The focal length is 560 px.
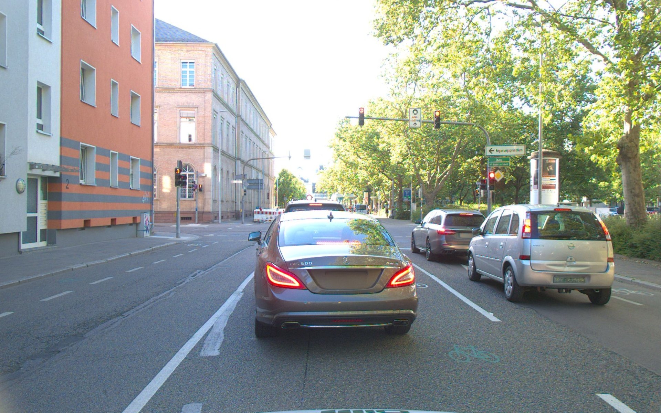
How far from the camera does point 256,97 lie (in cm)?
6513

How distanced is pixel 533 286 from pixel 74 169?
15.5 metres

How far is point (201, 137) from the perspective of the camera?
145ft

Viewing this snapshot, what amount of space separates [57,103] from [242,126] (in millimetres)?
41274

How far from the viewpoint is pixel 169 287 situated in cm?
1066

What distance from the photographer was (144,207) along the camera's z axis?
2597 cm

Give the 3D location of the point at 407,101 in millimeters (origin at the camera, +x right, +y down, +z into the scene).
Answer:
(6134, -8368, 47916)

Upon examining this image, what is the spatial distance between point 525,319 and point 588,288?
7.67ft

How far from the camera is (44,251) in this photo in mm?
16954

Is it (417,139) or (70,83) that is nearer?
(70,83)

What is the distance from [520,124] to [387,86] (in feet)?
53.6

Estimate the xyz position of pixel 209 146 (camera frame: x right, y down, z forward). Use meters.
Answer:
(-10.05, -4.27, 44.05)

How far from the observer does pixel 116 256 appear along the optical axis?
16.7 metres

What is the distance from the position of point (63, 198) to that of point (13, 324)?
1156cm

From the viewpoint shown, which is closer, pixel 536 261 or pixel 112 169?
pixel 536 261

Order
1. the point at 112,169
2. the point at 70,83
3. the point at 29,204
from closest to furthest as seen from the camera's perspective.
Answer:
1. the point at 29,204
2. the point at 70,83
3. the point at 112,169

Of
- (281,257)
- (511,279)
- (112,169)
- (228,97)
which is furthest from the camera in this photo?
(228,97)

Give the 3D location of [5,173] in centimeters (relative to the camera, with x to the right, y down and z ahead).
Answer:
(-872, -74, 1466)

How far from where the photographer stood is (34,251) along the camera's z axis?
16.2 metres

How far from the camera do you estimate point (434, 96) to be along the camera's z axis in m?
45.3

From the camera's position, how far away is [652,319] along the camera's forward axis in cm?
799

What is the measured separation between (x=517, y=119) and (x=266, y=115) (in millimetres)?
40494

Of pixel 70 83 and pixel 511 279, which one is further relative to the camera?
pixel 70 83
